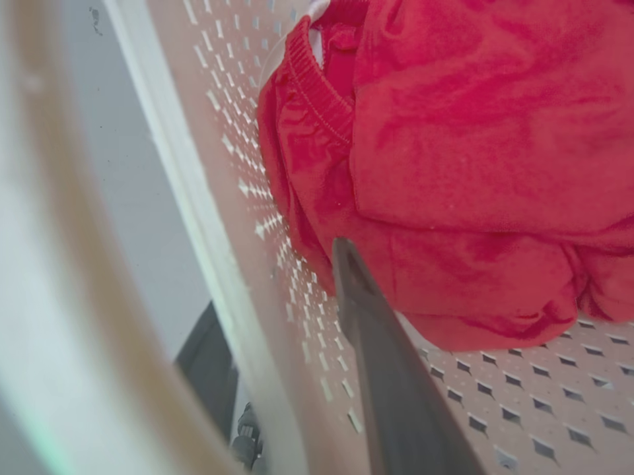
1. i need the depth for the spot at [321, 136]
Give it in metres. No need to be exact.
Looking through the camera, the spot at [321, 136] is about 0.23 m away.
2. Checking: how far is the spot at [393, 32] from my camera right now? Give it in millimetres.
From the lens, the spot at [393, 32] is about 207 mm away.
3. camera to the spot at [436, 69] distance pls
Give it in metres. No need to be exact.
From where the picture was taken, the spot at [436, 69] is about 0.20 m away.
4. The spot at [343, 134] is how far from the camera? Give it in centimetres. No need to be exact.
The spot at [343, 134] lies at roughly 22 cm from the camera.
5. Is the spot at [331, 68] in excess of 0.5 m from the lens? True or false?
False
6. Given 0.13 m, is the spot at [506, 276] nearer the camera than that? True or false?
False
